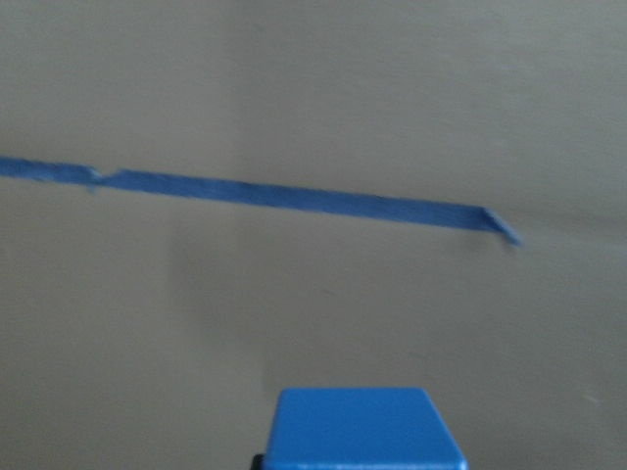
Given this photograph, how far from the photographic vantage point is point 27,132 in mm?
227

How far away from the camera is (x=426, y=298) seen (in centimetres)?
19.0

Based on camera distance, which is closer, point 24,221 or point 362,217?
point 362,217

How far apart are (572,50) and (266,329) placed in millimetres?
173

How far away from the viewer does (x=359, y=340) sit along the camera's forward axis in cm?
19.4

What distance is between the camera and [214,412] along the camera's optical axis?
0.670 feet

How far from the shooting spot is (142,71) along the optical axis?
0.712 feet

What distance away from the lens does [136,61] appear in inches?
8.57

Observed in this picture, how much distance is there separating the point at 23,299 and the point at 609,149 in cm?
27.3

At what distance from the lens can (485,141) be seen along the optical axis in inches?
7.40

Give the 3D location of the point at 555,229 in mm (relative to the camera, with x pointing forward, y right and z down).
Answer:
(182, 97, -2)

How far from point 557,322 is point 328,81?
0.139m

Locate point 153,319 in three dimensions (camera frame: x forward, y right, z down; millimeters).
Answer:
(211, -75, 40)

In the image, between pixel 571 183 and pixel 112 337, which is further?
pixel 112 337

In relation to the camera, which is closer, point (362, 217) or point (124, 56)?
point (362, 217)

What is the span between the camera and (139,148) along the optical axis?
0.216 metres

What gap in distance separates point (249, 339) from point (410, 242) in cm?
8.3

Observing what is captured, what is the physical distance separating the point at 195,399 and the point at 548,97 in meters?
0.200

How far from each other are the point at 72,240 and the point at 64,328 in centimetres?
4.3

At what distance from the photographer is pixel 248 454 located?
20.1cm

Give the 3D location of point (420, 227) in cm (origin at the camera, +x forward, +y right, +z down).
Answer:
(19.1, 4.5, -0.2)
